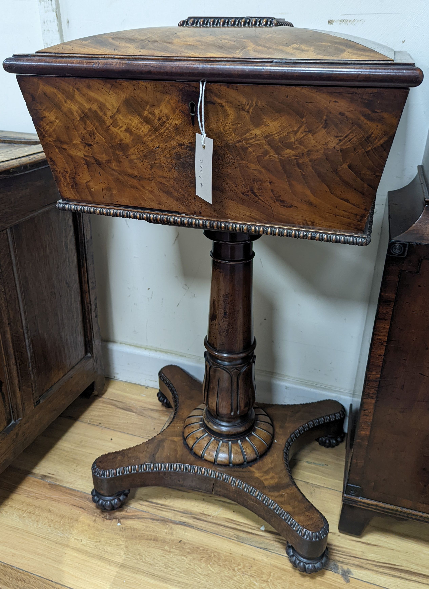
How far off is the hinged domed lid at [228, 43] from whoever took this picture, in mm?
772 millimeters

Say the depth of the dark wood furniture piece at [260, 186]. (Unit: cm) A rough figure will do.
79 centimeters

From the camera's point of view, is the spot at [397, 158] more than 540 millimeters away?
Yes

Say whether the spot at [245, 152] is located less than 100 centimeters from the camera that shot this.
Yes

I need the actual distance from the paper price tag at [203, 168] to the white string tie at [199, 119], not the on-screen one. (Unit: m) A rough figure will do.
0.06 meters

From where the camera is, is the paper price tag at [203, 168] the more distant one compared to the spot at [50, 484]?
No

